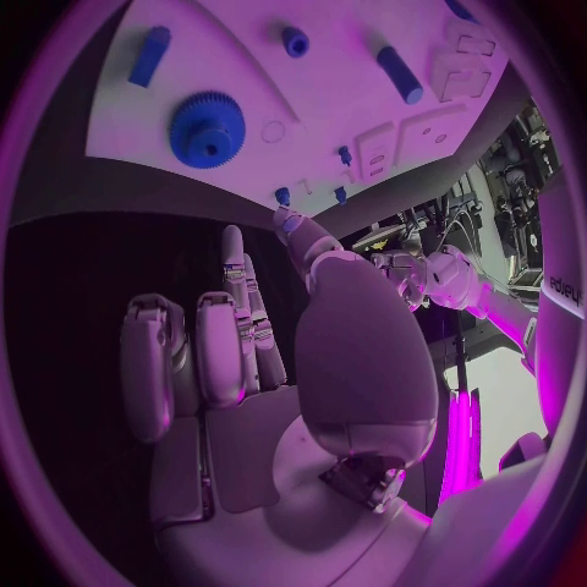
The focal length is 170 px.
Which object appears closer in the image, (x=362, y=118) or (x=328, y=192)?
(x=362, y=118)

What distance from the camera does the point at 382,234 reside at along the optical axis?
148.6 cm

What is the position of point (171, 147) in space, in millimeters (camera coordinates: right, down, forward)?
(-92, -92, 90)

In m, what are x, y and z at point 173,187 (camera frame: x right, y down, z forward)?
(-0.127, -0.092, 0.139)

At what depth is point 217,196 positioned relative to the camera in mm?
192

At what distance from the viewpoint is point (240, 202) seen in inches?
8.99

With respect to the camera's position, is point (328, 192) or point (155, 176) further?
point (328, 192)

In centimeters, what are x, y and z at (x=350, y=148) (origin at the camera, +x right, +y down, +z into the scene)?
(8.0, -15.1, 17.4)

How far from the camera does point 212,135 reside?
0.09 m

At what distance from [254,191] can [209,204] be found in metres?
0.07

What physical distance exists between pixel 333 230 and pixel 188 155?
0.52m

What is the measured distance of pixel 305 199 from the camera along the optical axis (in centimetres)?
28.3

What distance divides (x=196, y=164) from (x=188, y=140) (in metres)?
0.02

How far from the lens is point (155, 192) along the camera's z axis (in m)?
0.13

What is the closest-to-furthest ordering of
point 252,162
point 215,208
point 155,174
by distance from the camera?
point 155,174, point 252,162, point 215,208

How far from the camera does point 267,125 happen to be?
0.12 meters

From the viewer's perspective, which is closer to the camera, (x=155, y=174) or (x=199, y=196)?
(x=155, y=174)

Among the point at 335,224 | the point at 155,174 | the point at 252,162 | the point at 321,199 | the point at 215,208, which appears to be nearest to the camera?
the point at 155,174

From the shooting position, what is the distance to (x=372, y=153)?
0.18 m

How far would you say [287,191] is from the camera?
0.23 m

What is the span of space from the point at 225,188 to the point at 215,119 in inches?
3.85

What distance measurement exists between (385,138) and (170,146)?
23.5cm

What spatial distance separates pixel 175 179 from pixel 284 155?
0.396ft
